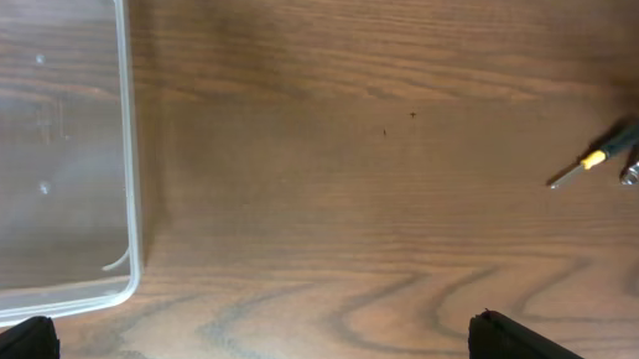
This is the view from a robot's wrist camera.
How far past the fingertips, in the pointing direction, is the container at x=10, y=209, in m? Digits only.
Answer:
0.230
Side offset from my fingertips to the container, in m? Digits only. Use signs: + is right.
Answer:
-0.230
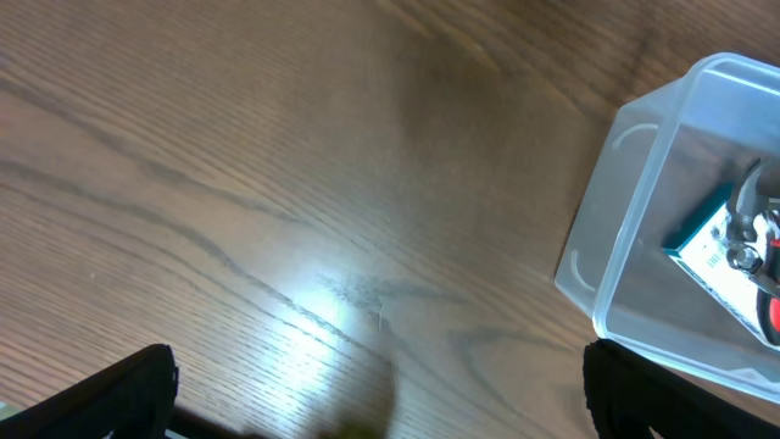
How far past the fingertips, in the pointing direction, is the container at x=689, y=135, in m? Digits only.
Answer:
0.251
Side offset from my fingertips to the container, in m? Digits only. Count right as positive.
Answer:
+0.244
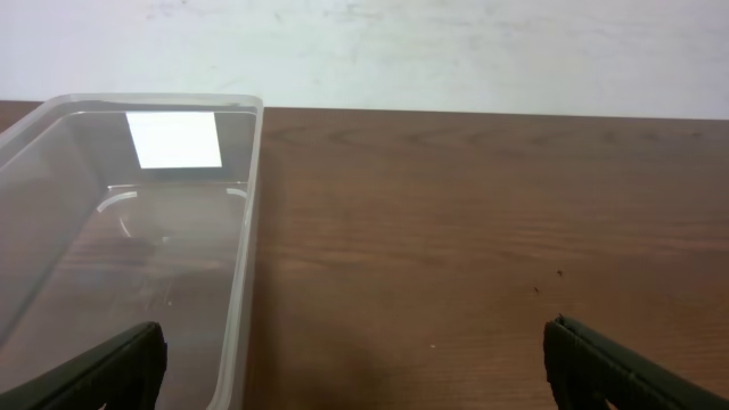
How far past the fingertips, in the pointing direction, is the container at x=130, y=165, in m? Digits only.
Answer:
0.287
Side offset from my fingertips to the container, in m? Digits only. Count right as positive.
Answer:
-0.245
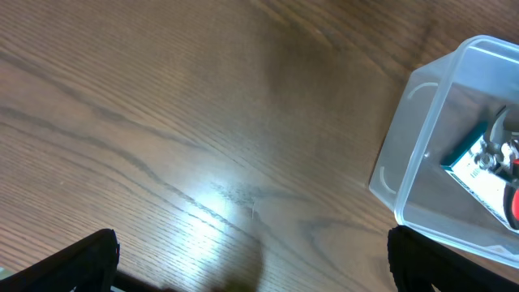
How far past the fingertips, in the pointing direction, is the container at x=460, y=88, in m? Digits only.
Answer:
0.251
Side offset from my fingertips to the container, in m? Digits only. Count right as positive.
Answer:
+0.246
